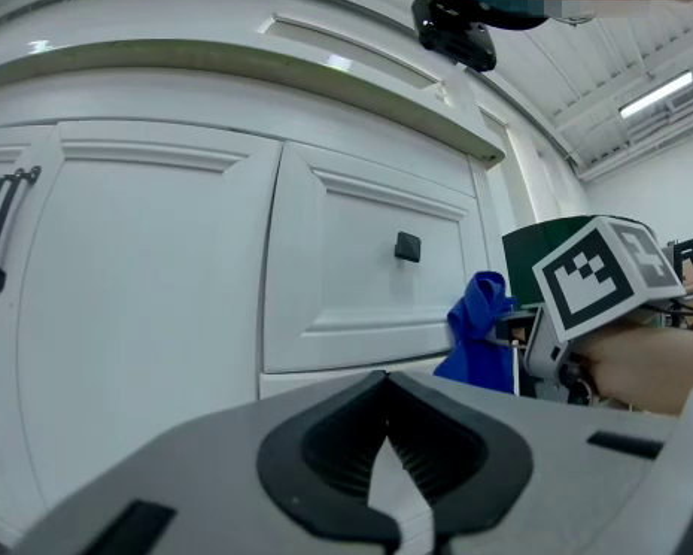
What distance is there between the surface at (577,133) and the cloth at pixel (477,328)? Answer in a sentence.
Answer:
The surface at (577,133) and the cloth at pixel (477,328) are 164.7 in apart.
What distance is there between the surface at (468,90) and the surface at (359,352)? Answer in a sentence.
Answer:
The surface at (468,90) and the surface at (359,352) are 96.4 in apart.
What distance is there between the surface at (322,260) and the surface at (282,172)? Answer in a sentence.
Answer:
The surface at (322,260) and the surface at (282,172) are 3.8 in apart.
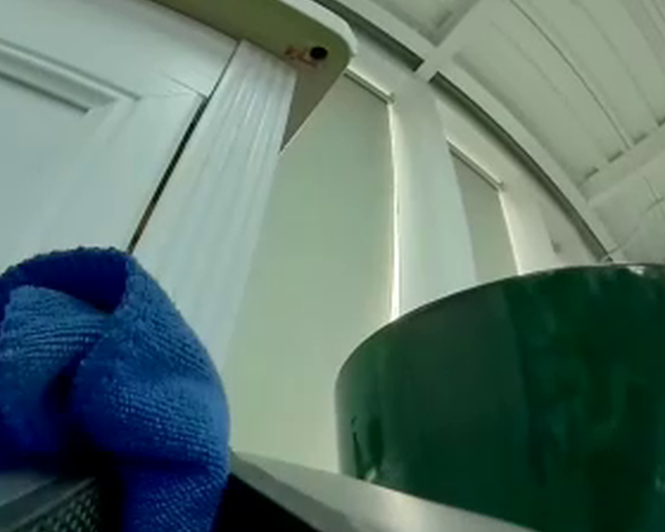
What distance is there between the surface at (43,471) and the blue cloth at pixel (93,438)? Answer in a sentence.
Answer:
The surface at (43,471) and the blue cloth at pixel (93,438) are 0.6 in apart.
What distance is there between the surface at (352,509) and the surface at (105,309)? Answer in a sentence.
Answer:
The surface at (352,509) and the surface at (105,309) are 2.8 in apart.
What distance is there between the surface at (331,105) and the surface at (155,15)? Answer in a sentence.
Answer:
The surface at (331,105) and the surface at (155,15) are 67.1 in apart.
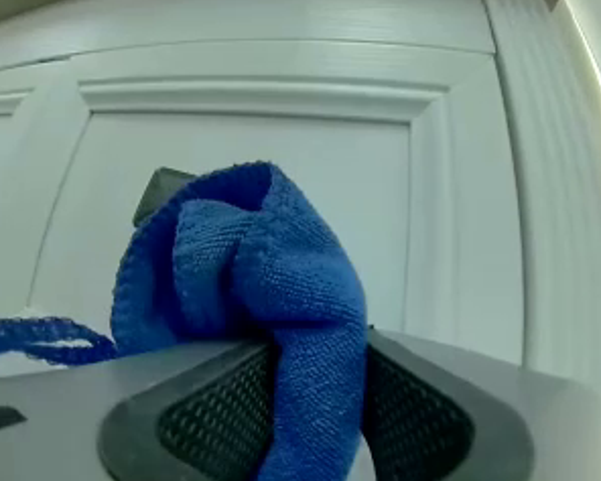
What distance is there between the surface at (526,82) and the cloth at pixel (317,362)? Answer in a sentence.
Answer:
The surface at (526,82) and the cloth at pixel (317,362) are 6.7 in apart.
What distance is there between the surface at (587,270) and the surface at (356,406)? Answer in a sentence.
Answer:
The surface at (587,270) and the surface at (356,406) are 4.4 in apart.
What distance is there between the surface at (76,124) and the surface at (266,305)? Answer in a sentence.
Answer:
The surface at (76,124) and the surface at (266,305) are 6.9 in apart.
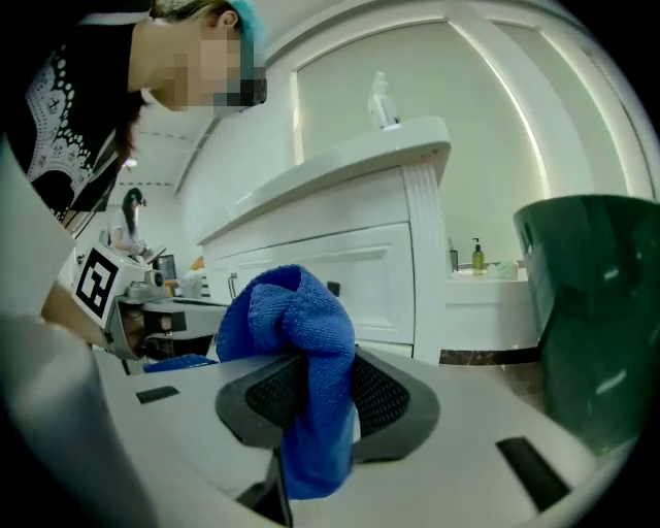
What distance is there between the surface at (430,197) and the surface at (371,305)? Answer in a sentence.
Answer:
The surface at (430,197) and the surface at (371,305) are 8.6 in apart.
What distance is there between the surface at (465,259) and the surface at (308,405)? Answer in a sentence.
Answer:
The surface at (465,259) and the surface at (308,405) are 37.6 in apart.
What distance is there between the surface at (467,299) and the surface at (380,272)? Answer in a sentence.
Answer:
The surface at (467,299) and the surface at (380,272) are 24.0 in apart.
